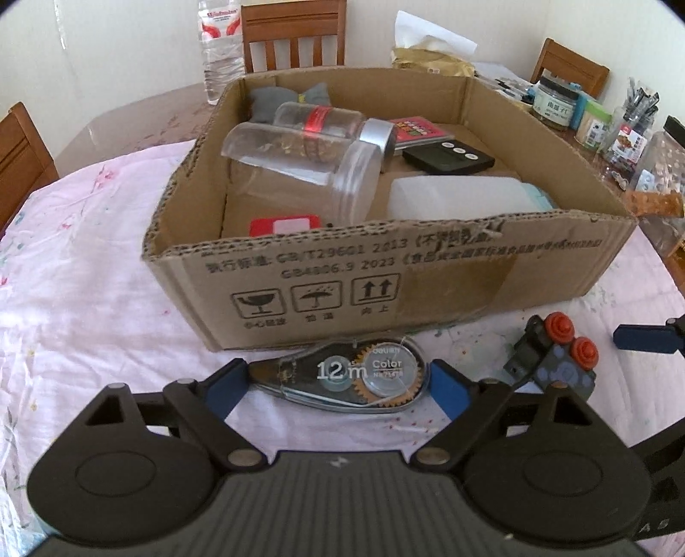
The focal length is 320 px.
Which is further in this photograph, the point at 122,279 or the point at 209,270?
the point at 122,279

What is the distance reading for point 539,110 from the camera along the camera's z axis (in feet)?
1.25

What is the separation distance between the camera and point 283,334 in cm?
14.9

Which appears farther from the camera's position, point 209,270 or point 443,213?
point 443,213

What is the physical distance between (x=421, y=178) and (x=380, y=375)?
0.339ft

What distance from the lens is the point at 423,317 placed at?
15.5 cm

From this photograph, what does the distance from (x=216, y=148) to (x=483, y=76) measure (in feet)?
1.94

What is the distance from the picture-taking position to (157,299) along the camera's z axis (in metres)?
0.18

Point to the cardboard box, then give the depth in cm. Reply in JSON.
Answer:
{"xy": [428, 274], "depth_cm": 12.7}

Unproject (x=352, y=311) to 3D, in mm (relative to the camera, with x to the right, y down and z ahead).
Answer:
(6, 10, 141)

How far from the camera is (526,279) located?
0.14 m

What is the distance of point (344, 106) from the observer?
0.29 m

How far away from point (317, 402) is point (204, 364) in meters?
0.07

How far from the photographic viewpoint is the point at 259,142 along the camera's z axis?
0.17m

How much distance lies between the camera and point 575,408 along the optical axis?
6.9 cm

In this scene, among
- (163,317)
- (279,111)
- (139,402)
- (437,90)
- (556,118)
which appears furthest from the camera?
(556,118)

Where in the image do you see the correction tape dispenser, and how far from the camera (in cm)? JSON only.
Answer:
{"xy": [343, 373], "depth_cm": 14.1}

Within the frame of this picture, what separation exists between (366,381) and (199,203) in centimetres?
12.4

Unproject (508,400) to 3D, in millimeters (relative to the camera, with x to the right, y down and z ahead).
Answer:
(51, 34, 82)
